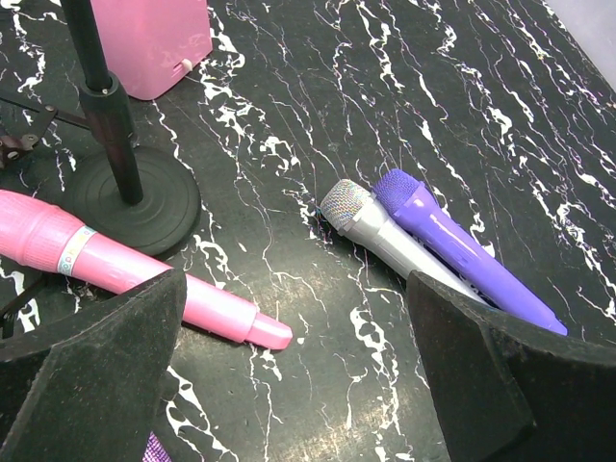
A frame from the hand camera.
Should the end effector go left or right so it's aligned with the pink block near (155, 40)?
left
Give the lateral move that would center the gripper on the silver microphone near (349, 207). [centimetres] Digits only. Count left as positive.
-4.4
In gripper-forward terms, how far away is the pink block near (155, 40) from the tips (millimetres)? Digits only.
253
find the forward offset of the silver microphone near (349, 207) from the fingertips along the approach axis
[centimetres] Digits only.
14.7
